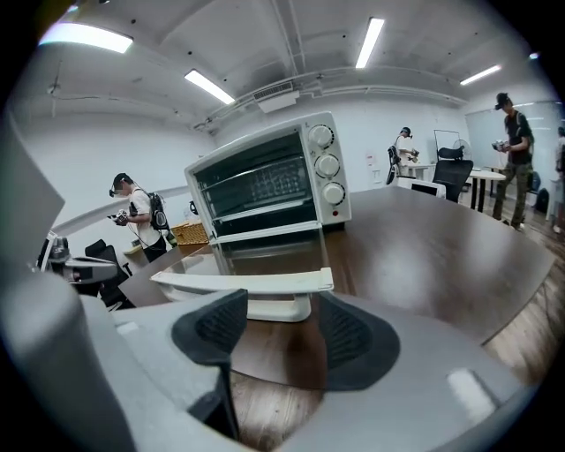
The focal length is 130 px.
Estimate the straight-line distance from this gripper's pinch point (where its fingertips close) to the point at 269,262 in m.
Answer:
0.158

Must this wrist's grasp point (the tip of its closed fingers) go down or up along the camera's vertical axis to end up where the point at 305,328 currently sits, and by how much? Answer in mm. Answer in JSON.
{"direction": "down", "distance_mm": 55}

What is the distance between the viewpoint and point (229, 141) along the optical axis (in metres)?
3.556

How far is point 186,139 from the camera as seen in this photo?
8.442ft

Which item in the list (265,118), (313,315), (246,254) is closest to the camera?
(313,315)

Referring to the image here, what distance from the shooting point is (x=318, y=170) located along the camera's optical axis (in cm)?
26.6

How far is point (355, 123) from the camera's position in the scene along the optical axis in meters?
2.630

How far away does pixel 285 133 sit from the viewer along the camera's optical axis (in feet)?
0.852

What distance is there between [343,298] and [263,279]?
0.265 feet

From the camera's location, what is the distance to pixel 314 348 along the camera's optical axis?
0.316ft

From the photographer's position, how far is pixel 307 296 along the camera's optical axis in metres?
0.119

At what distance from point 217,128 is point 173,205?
2.913 meters

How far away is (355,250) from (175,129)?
406.7 centimetres

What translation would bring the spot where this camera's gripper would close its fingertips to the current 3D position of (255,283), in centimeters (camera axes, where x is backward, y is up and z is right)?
(-1.7, -0.3, -2.0)

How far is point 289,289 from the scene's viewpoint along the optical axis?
0.410ft

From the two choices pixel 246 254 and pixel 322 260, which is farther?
pixel 246 254

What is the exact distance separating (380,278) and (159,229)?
1741 mm

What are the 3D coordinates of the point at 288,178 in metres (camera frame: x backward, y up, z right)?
(-0.529, 0.195, 0.021)

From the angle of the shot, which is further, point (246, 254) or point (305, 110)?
point (305, 110)

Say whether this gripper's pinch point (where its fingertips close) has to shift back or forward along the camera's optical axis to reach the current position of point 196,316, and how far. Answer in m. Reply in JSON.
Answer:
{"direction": "back", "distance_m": 0.059}

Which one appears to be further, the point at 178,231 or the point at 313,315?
the point at 178,231

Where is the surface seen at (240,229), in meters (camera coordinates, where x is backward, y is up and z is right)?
(-0.397, -0.009, -0.130)

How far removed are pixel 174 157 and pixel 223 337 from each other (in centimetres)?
362.5

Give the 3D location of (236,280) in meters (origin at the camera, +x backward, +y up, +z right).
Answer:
(-0.125, -0.055, -0.047)

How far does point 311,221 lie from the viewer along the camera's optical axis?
1.067 ft

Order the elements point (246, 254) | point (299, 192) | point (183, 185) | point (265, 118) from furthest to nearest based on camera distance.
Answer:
1. point (265, 118)
2. point (183, 185)
3. point (299, 192)
4. point (246, 254)

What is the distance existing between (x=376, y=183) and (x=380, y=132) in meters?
1.338
